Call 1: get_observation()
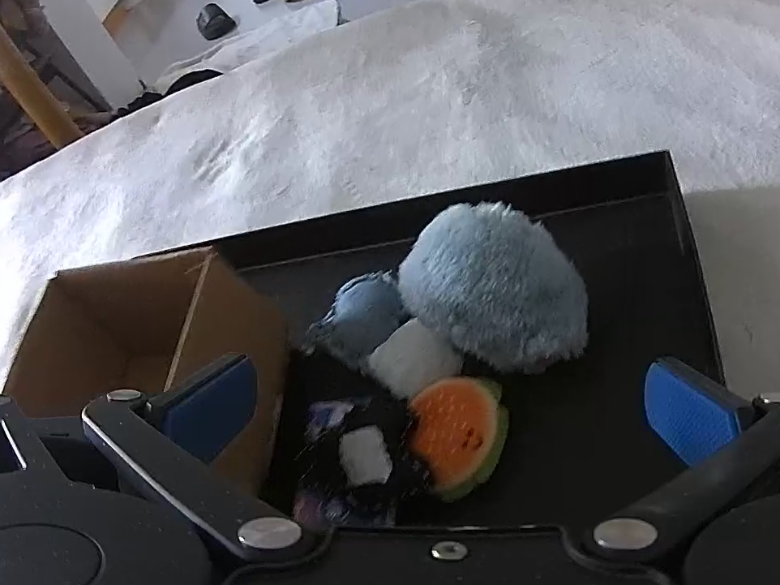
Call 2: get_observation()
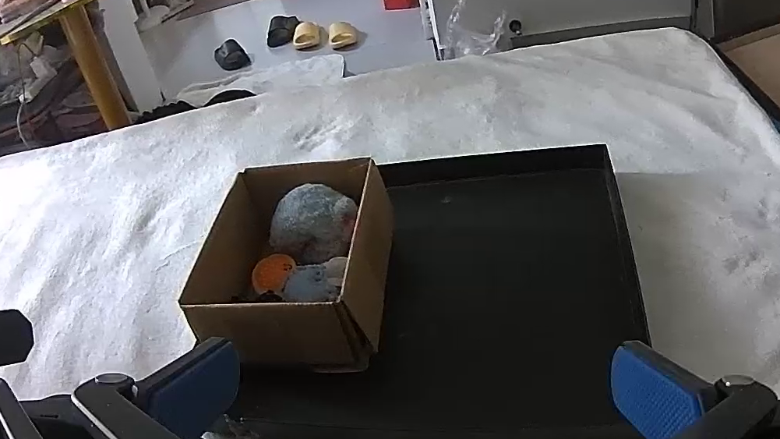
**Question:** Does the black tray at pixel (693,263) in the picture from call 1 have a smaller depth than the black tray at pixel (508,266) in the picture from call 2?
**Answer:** yes

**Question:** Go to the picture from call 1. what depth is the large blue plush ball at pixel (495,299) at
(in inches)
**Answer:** about 9.7 inches

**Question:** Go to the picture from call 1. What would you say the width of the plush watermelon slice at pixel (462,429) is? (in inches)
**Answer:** about 1.6 inches

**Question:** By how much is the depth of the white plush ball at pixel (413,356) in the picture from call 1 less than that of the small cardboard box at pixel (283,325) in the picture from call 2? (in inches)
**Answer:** 5.5 inches

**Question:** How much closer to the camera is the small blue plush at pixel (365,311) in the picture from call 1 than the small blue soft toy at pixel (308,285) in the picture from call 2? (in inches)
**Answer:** 6.3 inches

